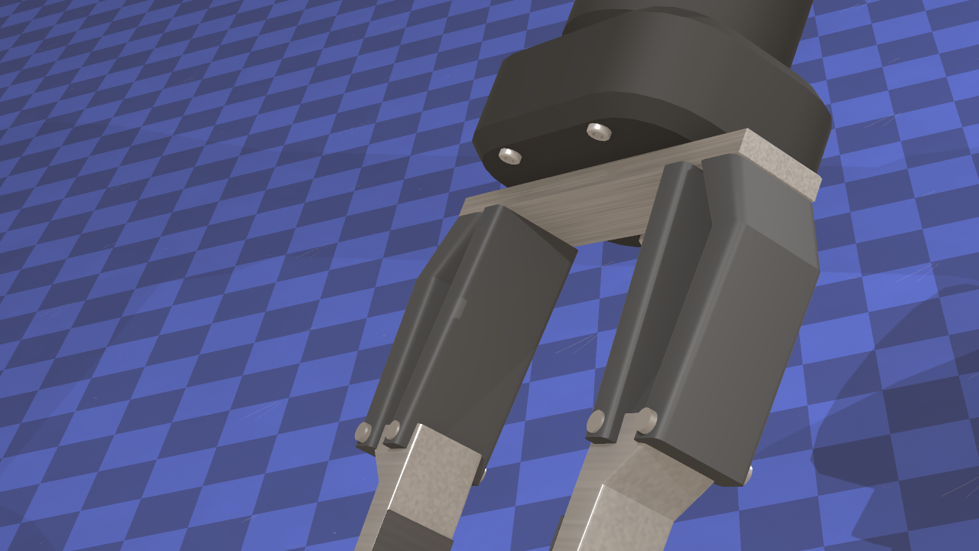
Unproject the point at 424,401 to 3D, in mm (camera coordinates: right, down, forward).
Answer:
(-14, 28, 408)

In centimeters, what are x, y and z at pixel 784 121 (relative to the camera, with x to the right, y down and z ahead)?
(5.9, -3.1, 37.3)

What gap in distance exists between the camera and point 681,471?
13.24 inches

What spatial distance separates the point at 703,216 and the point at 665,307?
0.83 inches

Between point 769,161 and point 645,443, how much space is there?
0.06 metres

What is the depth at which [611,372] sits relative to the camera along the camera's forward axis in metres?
0.34

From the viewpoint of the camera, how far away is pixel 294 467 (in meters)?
0.92

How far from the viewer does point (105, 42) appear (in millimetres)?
1616

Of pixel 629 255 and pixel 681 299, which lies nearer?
pixel 681 299

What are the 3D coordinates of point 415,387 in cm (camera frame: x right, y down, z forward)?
(-1.6, 2.5, 40.9)

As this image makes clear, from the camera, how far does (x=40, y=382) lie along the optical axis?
108.7 centimetres

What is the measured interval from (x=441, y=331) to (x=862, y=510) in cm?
39.7

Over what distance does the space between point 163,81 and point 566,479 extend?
745 mm

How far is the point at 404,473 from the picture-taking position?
1.322ft

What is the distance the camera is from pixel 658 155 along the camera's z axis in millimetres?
373

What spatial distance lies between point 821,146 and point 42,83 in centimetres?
127.7

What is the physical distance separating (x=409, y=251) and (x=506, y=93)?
0.69m

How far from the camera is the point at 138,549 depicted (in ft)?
2.96

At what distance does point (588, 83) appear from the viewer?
0.37 metres

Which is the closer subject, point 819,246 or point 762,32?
point 762,32

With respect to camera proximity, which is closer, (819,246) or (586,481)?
(586,481)

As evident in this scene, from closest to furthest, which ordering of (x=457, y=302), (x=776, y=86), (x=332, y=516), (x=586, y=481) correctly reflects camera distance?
(x=586, y=481) → (x=776, y=86) → (x=457, y=302) → (x=332, y=516)

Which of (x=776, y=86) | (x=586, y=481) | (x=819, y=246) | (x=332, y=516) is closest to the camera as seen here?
(x=586, y=481)
